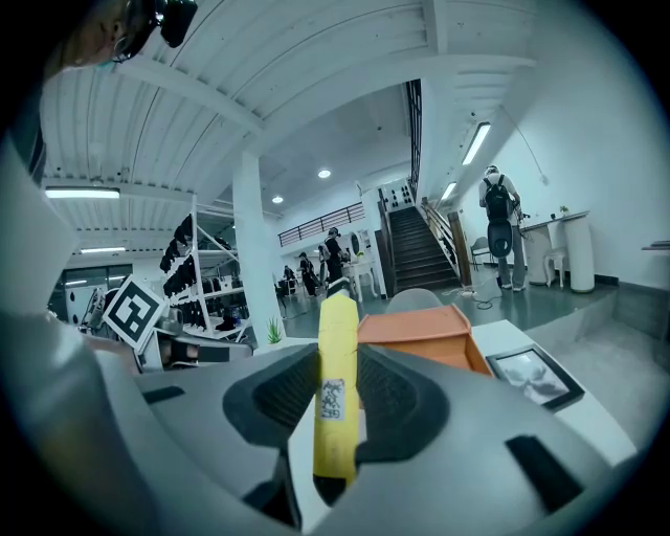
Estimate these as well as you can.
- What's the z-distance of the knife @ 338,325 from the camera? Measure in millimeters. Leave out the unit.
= 110
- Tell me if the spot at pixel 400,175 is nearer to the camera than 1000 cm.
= Yes.
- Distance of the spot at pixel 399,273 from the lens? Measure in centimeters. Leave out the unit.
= 341.1
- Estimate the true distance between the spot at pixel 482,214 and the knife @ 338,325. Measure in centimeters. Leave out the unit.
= 437.5
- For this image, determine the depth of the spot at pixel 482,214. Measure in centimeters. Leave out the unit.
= 273.5
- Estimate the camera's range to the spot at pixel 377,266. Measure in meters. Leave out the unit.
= 2.978
